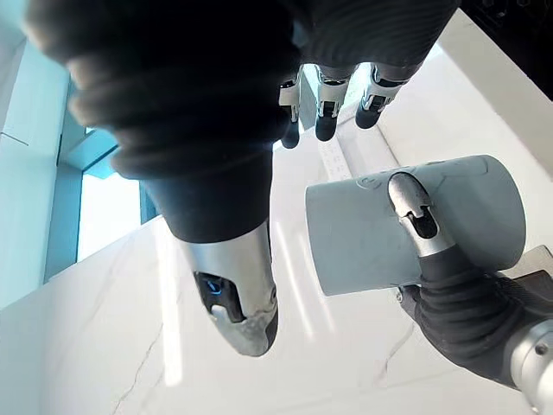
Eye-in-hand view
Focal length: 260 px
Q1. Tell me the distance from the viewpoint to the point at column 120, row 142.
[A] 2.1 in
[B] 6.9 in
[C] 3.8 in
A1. [A] 2.1 in

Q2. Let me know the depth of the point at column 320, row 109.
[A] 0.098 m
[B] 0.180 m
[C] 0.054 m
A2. [B] 0.180 m

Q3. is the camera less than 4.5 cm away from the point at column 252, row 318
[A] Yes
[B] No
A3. [B] No

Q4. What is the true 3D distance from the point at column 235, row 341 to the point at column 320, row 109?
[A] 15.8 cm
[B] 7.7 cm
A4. [A] 15.8 cm

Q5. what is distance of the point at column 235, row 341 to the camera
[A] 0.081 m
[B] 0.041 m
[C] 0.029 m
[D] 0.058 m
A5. [A] 0.081 m

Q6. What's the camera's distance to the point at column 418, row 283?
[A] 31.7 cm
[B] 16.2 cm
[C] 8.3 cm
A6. [B] 16.2 cm

